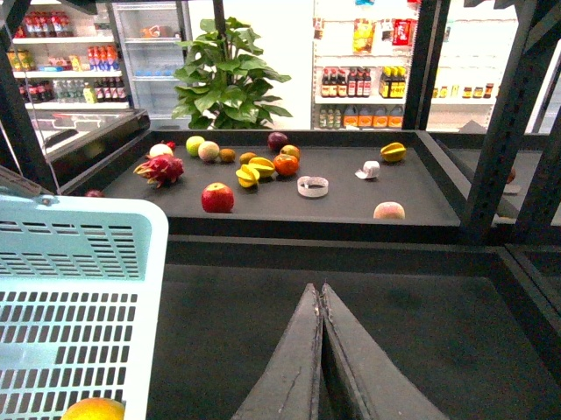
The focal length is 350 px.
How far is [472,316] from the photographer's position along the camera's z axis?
0.661 metres

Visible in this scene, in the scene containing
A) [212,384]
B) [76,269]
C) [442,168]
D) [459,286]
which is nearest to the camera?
[76,269]

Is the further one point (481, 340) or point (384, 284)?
point (384, 284)

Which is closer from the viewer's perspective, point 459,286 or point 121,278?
point 121,278

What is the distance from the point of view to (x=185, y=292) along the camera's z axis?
73.0cm

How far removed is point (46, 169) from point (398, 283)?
862 mm

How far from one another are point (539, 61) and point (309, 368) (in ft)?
2.398

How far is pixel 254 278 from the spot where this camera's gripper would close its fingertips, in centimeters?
67.9

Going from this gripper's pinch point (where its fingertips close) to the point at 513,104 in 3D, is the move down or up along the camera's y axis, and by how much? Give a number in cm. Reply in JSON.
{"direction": "up", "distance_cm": 22.0}

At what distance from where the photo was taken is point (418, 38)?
154.0cm

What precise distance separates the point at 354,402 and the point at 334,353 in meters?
0.013

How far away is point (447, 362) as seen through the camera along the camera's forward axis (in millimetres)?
580

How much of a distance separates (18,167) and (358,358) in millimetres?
977

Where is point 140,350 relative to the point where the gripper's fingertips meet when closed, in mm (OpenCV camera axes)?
(-133, 100, 210)

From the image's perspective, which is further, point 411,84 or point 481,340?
point 411,84

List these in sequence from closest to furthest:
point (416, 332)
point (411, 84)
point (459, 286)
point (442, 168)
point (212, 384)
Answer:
1. point (212, 384)
2. point (416, 332)
3. point (459, 286)
4. point (442, 168)
5. point (411, 84)

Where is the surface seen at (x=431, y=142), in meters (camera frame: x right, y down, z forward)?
(0.555, -0.266, 1.278)

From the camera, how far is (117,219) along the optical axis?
38.3 centimetres

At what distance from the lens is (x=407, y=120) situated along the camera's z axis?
171.0cm

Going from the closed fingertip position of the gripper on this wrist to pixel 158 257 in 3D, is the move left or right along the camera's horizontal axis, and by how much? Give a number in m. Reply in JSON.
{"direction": "left", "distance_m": 0.132}

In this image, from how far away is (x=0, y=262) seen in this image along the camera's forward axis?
446 millimetres

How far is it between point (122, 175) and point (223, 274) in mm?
637

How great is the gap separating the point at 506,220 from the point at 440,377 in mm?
448

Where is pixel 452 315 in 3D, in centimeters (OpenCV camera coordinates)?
(32.9, 19.4, 66.3)

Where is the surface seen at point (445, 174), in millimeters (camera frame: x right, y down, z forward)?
(498, -120, 1047)

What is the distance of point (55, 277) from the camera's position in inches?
19.16

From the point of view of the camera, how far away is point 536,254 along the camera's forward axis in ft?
2.384
